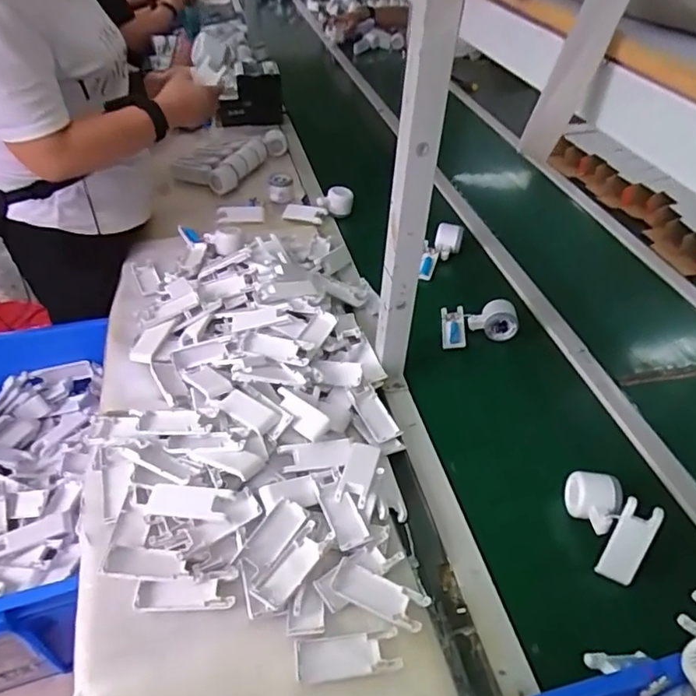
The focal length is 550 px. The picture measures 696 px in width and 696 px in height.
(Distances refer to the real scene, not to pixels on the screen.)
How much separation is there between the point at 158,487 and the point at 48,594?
0.164 meters

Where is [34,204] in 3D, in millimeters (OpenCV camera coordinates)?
(-525, -241, 933)

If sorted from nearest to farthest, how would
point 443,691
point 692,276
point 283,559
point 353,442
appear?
point 443,691 < point 283,559 < point 353,442 < point 692,276

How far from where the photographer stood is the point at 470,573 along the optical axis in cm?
63.2

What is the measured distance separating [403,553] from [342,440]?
0.537ft

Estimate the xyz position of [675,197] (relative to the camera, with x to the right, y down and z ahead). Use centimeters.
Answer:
(79.0, -36.4, 129.6)

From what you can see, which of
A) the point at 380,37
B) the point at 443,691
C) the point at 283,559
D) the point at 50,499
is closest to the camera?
the point at 443,691

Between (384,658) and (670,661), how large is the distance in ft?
0.886

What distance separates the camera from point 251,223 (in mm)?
1156

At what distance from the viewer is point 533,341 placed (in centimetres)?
91.8

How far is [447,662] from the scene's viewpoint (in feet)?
1.808

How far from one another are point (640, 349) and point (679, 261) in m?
0.494

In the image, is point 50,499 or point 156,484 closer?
point 156,484

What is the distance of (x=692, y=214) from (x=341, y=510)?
1.121 meters

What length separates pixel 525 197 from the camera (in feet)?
5.531

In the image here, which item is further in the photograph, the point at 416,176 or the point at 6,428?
the point at 6,428

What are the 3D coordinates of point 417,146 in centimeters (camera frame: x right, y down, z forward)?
(8.1, -23.3, 63.1)

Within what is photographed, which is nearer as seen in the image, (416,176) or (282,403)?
(416,176)

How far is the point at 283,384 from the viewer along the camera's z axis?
0.761 m

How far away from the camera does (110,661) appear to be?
0.545 metres

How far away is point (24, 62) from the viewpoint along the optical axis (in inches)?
31.02

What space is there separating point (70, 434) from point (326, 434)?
0.480m

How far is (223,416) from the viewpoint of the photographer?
0.728 meters
